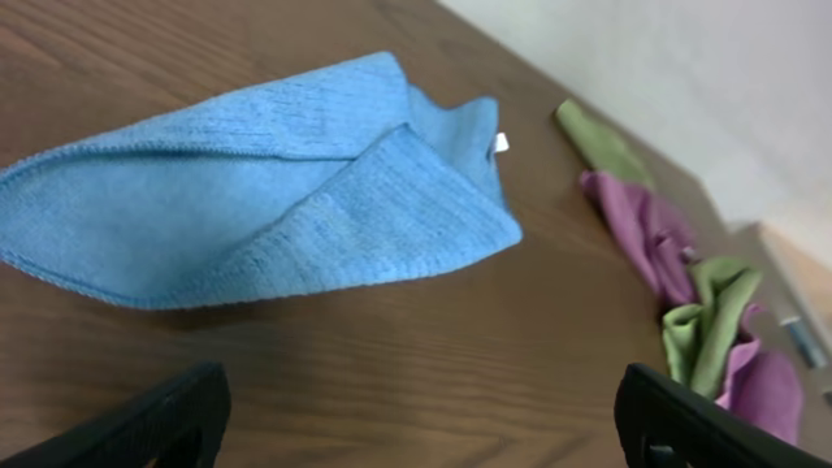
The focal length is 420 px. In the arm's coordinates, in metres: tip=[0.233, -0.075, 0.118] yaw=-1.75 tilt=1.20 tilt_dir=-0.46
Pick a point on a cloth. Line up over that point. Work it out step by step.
Cloth: at (310, 186)
Going straight down, the gripper lands at: (236, 462)
Gap right in the image ~ 0.002 m
Gap up in the image ~ 0.157 m
Image right, in the arm's axes = (cos(yaw), sin(yaw)) = (cos(-1.75), sin(-1.75)) = (-0.178, -0.984)
Image up, in the arm's axes = (-sin(yaw), cos(yaw)) = (0.984, -0.178)
Move = gap right * image right + gap up * image up = 0.002 * (-0.178, -0.984) + 0.157 * (0.984, -0.178) = (0.154, -0.030) m
Goal = tip + move = (0.233, -0.075) + (0.154, -0.030) = (0.387, -0.105) m
Distance to move = sqrt(0.154**2 + (-0.030)**2) = 0.157 m
Lined up before the move (within 0.02 m)? 0.157 >= 0.02, so no
